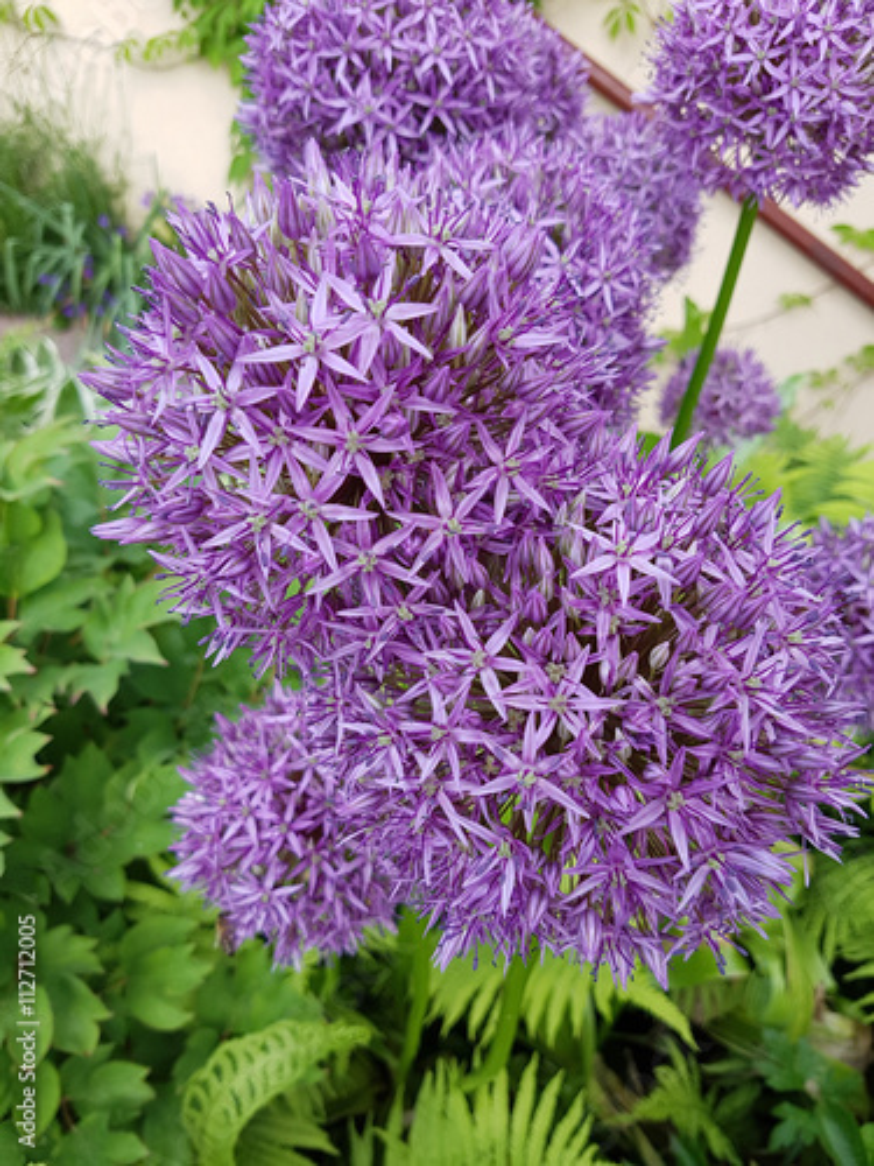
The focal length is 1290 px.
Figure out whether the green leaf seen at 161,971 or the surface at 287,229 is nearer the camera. the surface at 287,229
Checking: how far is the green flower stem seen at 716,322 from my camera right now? 19.7 inches
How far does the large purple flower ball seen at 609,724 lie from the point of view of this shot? 13.3 inches
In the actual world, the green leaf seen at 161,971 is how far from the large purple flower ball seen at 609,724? 10.4 inches
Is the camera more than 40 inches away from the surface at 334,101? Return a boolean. false
